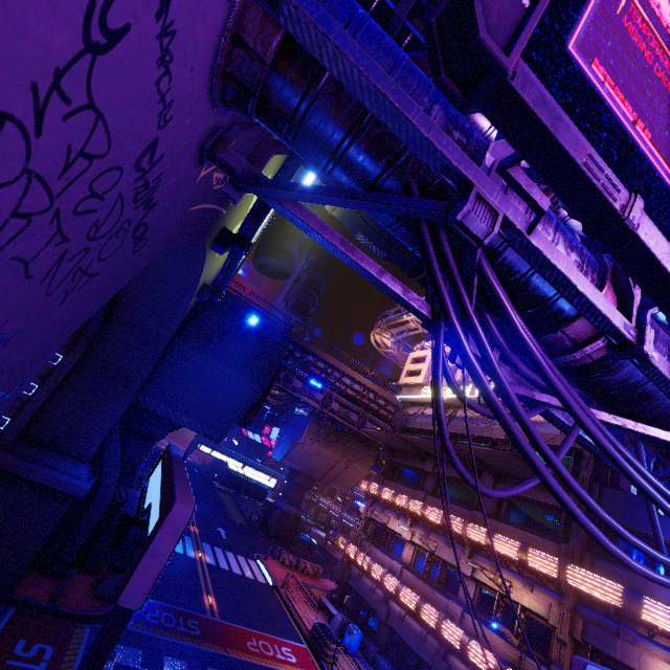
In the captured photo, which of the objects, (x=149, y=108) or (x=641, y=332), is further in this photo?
(x=641, y=332)

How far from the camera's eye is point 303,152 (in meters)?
3.54

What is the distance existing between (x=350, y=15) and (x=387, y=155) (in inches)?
45.0

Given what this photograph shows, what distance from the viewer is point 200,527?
98.2 feet

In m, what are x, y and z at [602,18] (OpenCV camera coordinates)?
(2.01, -2.38, 2.52)

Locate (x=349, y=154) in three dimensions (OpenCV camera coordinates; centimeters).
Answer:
(14, -178, 329)

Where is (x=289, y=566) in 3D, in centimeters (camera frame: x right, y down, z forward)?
(-413, 2101, 3036)

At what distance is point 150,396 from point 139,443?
9.08ft

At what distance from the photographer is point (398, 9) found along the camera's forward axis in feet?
13.2

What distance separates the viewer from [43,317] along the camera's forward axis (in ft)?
9.27

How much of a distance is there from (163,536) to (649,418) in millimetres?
6744

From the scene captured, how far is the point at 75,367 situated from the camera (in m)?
14.2

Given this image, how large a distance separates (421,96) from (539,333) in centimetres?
312

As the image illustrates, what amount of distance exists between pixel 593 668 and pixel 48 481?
17.1m

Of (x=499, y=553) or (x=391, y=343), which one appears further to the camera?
(x=391, y=343)

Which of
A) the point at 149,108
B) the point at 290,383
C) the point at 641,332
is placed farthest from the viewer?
the point at 290,383

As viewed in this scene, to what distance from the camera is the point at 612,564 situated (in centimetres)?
1366

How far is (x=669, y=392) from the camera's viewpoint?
4.05 metres

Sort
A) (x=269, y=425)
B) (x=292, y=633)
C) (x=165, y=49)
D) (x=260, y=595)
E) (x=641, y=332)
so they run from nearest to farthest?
(x=165, y=49) < (x=641, y=332) < (x=292, y=633) < (x=260, y=595) < (x=269, y=425)

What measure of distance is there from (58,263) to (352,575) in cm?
2912

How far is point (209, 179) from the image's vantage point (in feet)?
16.1

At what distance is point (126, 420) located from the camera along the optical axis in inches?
687

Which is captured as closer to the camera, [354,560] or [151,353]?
[151,353]
